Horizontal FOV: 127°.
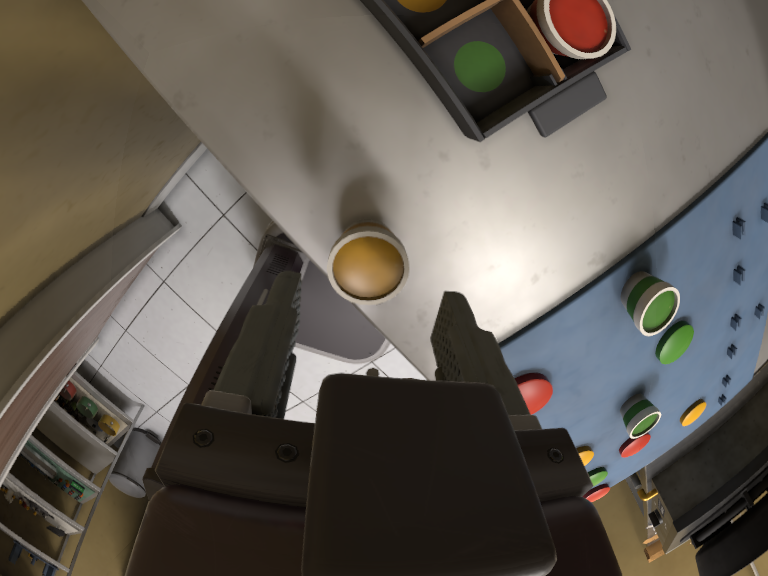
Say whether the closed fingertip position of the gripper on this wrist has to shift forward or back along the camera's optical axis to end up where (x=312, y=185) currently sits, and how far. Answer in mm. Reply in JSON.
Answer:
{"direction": "forward", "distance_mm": 37}

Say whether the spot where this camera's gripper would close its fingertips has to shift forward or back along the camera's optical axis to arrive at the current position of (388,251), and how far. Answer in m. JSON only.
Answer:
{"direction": "forward", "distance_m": 0.027}

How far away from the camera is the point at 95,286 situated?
65.6cm

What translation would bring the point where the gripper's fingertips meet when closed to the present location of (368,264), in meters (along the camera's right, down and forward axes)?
(-0.002, -0.022, 0.030)

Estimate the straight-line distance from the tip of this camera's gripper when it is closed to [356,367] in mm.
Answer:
1278

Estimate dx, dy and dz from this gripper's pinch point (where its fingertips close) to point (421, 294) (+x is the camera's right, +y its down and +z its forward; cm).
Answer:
(3.2, -0.5, 7.8)

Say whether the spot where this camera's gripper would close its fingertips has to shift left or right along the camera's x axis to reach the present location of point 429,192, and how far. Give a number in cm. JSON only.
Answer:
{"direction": "right", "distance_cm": 3.4}

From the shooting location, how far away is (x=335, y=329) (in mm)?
989

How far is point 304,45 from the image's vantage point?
0.505 ft

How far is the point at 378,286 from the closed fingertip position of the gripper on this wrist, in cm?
3.9

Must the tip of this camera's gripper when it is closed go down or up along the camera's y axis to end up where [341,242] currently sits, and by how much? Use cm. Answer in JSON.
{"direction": "up", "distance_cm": 3.2}

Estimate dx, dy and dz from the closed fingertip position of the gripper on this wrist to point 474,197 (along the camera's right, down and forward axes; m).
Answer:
(0.062, -0.065, 0.046)

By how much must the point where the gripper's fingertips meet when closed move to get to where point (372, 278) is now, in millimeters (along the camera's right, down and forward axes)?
(0, -14, 34)

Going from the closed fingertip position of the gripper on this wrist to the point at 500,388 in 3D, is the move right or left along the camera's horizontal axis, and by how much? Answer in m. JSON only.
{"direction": "right", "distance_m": 0.043}

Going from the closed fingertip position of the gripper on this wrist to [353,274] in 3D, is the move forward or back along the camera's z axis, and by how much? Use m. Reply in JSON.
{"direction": "forward", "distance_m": 0.032}

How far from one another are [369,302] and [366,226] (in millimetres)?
43

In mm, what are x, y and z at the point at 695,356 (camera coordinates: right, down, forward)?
(372, 82, 291)

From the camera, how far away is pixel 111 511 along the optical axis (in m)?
1.280

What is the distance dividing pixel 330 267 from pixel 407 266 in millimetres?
41

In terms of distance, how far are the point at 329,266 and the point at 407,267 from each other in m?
0.042
